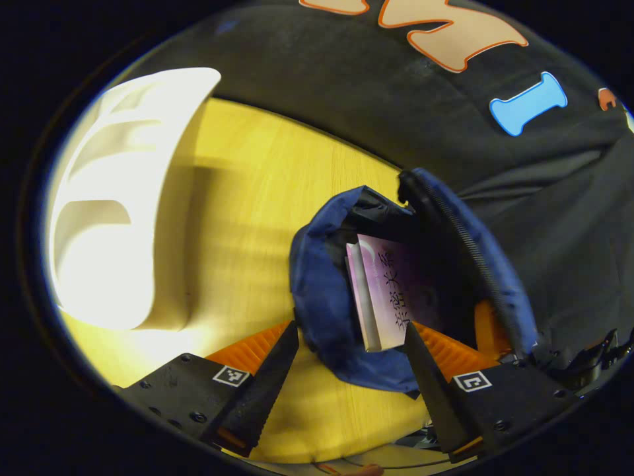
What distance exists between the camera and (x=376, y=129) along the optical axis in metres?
0.370

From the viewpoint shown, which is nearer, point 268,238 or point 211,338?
point 211,338

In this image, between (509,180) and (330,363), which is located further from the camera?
(509,180)

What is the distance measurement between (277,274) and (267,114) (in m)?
0.396

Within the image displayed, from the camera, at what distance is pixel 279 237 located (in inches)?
11.61

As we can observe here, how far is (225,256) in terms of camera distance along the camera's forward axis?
0.251m

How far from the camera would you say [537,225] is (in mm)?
344

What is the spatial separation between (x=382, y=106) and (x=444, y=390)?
0.449 metres

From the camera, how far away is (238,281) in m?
0.245

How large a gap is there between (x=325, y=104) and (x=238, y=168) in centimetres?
22.4

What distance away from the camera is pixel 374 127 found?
14.36 inches

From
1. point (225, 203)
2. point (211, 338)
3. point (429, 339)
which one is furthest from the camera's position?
point (225, 203)

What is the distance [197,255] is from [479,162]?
534 mm

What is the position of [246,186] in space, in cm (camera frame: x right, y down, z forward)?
(-11.1, -8.8, 30.6)

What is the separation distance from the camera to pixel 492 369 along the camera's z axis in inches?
1.95

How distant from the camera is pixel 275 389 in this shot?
7.8 cm

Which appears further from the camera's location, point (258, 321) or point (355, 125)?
point (355, 125)

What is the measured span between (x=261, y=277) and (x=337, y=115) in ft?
1.222

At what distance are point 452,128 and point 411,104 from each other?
9.6 cm

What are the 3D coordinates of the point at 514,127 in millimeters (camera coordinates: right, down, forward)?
(373, -263, 222)

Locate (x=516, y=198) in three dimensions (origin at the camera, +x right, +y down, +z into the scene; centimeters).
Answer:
(46.8, -11.8, 33.0)

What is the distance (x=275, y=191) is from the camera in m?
0.328

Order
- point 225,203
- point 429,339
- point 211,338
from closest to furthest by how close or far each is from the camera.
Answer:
1. point 429,339
2. point 211,338
3. point 225,203
